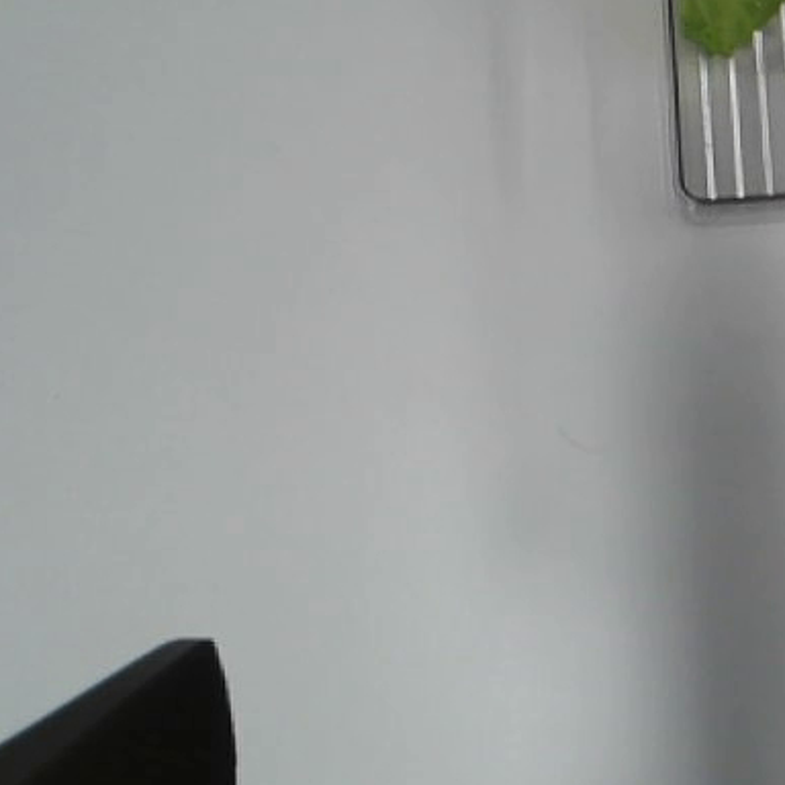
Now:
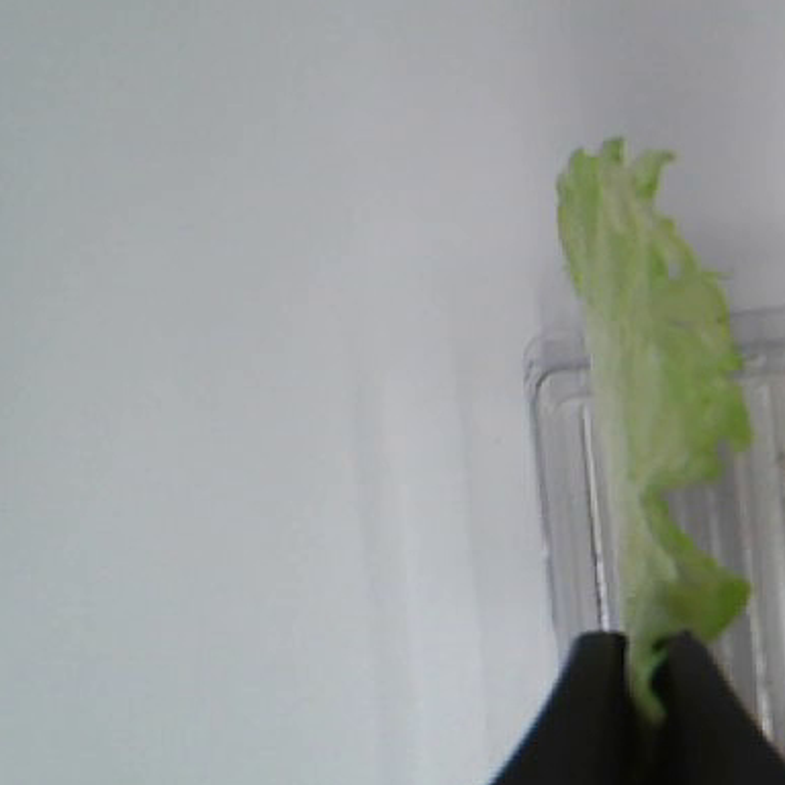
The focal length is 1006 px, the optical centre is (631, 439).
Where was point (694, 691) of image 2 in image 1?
on the gripper
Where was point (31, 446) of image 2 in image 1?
out of view
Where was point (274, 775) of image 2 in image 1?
[393, 96]
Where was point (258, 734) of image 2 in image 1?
[379, 57]
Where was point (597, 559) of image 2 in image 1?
out of view
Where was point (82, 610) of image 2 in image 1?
out of view
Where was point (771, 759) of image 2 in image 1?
on the gripper
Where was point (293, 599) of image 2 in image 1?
out of view
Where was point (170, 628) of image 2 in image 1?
out of view
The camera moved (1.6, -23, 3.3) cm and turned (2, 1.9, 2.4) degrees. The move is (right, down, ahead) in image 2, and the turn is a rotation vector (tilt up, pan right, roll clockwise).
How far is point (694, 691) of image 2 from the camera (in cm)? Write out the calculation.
Match in image 1: it moves with the camera, so can't triangulate
Depth by eye ≈ 10.0 cm
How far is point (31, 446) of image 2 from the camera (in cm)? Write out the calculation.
Match in image 1: out of view, so can't triangulate
Depth by eye ≈ 35.1 cm
